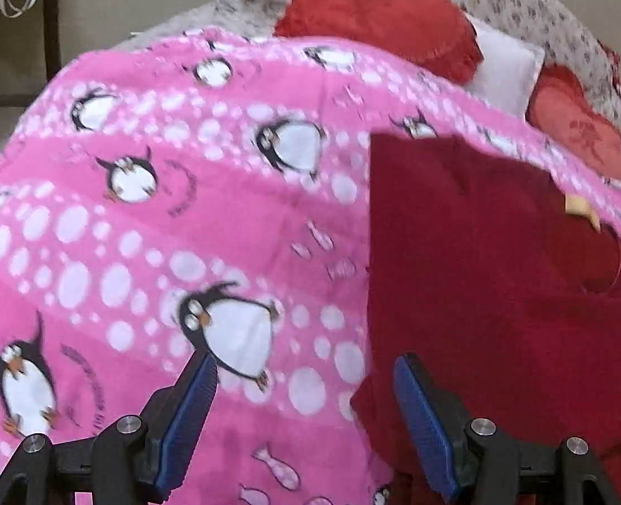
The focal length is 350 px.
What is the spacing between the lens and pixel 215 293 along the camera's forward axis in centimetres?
17.3

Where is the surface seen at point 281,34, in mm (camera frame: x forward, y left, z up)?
(632, 60, 469)

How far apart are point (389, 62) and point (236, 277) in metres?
0.294

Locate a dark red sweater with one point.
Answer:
[505, 302]

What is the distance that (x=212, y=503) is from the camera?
0.370 feet

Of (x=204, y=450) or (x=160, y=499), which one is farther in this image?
(x=204, y=450)

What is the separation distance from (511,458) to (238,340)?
0.133 m

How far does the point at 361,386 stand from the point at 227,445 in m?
0.073

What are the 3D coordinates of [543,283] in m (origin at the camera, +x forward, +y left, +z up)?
(0.209, -0.171, -0.020)

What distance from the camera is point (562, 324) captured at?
0.189m

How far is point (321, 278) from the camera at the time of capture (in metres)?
0.200

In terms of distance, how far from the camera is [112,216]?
0.172 meters

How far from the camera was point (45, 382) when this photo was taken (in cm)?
11.6

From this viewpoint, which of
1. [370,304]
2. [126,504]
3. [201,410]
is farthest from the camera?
[370,304]

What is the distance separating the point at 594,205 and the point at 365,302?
296mm

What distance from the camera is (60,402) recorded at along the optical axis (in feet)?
0.379

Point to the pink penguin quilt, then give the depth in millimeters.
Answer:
(112,274), 157 millimeters

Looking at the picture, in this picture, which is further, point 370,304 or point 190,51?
point 190,51

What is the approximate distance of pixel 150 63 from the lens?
263mm
